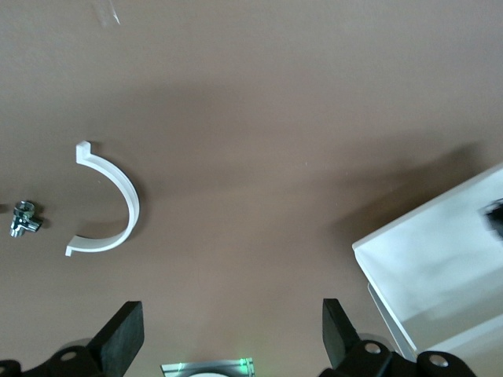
<question>Keeping the camera still, which direction would the small metal fitting have to move to be centred left-to-right in the image? Answer left or right.</question>
<answer>right</answer>
<question>Determine whether the white C-shaped clip must move left or right to become horizontally centred in the image.</question>
<answer>right</answer>
